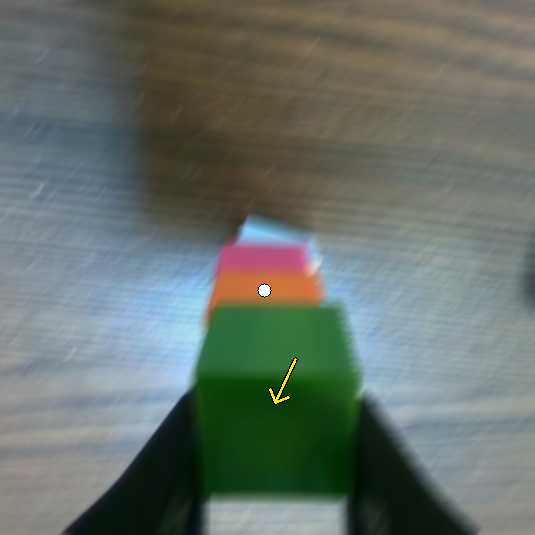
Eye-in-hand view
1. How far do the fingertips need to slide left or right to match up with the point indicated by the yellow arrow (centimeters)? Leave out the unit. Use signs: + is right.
+0.1
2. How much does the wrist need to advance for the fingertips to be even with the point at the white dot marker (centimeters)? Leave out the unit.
2.4
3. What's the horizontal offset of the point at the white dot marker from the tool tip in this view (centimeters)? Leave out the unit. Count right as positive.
-0.2
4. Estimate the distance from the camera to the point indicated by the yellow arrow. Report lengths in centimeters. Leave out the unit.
7.6
